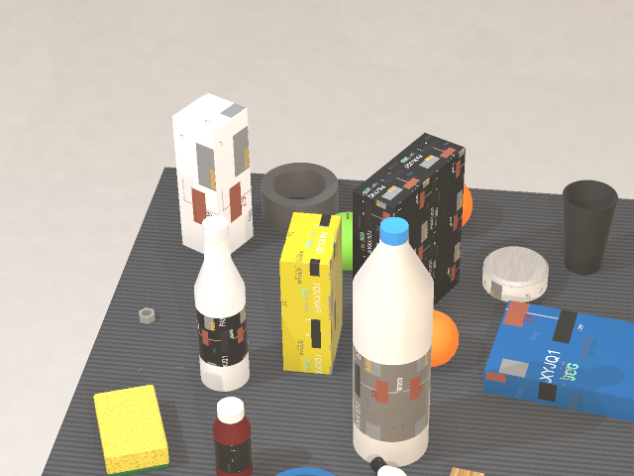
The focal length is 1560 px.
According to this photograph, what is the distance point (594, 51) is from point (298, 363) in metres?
2.649

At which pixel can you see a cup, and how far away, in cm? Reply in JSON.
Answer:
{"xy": [586, 224], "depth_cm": 200.8}

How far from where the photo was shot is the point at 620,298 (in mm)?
2025

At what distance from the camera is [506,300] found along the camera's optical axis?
2.017 m

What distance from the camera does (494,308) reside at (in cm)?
201.3

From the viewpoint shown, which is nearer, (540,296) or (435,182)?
(435,182)

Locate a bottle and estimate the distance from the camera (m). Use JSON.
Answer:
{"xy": [391, 350], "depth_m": 1.680}

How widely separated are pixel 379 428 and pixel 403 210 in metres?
0.269

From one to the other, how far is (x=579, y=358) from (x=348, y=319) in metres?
0.304

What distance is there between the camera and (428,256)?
195.3cm

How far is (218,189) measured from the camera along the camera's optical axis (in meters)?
2.036

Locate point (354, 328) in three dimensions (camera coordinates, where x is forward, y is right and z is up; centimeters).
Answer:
(170.5, 4.1, -9.9)

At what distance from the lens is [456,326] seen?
1.911 meters

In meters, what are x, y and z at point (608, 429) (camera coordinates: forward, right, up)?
(1.829, 0.343, -0.225)

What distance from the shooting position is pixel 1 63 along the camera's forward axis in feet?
14.225

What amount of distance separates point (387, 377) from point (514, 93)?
256.2cm

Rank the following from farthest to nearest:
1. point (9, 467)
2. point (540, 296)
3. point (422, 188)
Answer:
1. point (9, 467)
2. point (540, 296)
3. point (422, 188)

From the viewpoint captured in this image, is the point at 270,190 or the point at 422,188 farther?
the point at 270,190

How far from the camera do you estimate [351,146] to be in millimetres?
3972
